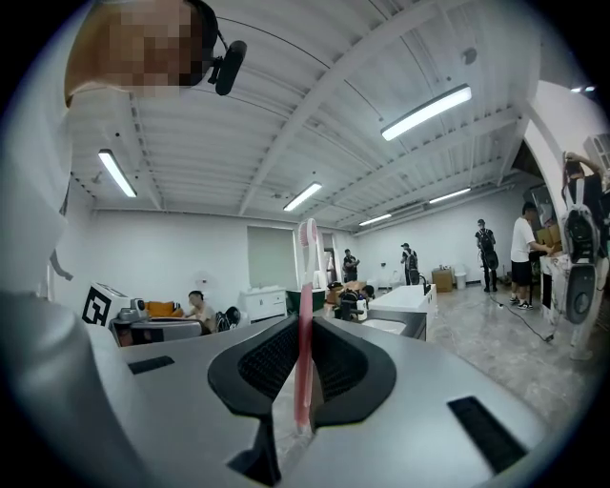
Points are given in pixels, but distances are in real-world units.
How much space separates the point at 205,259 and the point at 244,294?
4.010 ft

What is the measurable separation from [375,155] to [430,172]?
5.231ft

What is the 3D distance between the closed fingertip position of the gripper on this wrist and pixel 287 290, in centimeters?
424.6

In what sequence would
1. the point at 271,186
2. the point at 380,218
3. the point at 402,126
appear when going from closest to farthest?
the point at 402,126 → the point at 271,186 → the point at 380,218

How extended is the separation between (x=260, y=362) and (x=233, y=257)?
12.272 feet

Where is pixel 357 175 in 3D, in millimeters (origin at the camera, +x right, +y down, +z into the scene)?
(1073, -1449, 2681)

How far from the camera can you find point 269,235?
4.111 m

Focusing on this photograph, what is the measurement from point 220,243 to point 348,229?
4.560 metres

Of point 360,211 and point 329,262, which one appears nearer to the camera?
point 360,211

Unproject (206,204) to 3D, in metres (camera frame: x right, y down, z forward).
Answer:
(-2.407, -1.016, 3.004)

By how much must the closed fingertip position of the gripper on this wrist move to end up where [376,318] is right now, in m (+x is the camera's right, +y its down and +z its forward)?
(0.539, 0.489, 0.834)

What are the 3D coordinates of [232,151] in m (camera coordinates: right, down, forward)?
(-1.075, -1.393, 1.737)

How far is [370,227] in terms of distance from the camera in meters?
5.241

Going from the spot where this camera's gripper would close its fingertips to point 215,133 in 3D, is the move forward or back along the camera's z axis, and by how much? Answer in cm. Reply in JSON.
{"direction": "forward", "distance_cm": 128.1}

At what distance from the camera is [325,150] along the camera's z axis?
1.961 m

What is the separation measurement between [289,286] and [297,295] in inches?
27.98

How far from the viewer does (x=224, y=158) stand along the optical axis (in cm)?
184.8

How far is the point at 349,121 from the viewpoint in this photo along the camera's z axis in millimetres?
1449

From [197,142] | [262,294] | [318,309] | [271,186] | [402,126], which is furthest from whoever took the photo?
[318,309]

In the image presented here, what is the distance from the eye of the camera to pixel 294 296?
3.628 meters

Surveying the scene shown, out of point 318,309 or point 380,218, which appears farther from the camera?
point 380,218

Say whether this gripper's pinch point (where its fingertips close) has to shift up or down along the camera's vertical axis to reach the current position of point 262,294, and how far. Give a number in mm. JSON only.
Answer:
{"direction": "down", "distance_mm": 1072}

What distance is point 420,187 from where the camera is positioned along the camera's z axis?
120.00 inches

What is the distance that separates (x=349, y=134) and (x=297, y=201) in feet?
5.106

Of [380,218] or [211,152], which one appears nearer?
[211,152]

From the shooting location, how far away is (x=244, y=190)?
2.780 m

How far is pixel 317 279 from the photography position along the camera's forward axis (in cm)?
511.5
